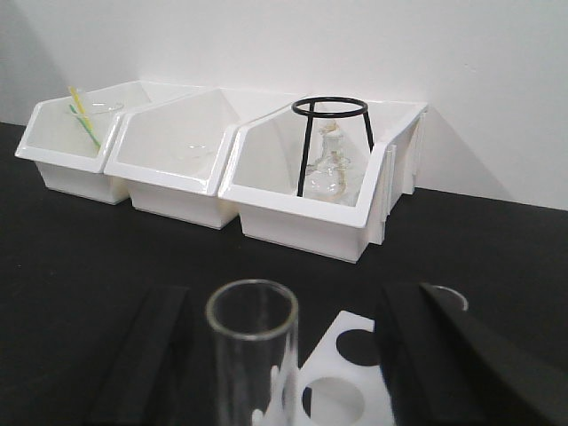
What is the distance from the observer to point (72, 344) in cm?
33.1

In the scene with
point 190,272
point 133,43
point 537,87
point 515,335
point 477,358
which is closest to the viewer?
point 477,358

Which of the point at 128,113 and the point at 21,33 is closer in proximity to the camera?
the point at 128,113

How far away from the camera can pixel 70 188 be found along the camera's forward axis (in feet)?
1.929

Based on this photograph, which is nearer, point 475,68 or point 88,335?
point 88,335

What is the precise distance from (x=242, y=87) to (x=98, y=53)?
29.3cm

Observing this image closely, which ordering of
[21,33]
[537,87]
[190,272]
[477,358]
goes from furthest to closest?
[21,33] → [537,87] → [190,272] → [477,358]

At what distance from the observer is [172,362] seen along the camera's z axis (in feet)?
0.295

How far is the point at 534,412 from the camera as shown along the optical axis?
0.200 feet

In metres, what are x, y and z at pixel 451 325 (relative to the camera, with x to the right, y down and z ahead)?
(0.034, 0.026, 0.091)

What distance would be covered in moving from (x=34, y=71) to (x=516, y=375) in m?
0.985

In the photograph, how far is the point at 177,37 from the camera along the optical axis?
0.678 metres

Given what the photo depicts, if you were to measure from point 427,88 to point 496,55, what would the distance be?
8.0 centimetres

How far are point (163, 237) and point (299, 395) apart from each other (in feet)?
1.093

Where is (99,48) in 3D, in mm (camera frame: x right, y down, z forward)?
(-315, -258, 761)

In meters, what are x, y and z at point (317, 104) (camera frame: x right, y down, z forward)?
(0.039, -0.110, 0.516)

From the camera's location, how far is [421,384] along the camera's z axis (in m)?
0.077

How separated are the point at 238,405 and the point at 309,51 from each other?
531 mm

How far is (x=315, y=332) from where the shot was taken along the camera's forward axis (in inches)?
13.30

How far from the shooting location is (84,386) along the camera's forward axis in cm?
7.3

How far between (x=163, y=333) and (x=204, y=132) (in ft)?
1.882

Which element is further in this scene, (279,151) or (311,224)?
(279,151)

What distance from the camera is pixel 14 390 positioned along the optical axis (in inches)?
11.54
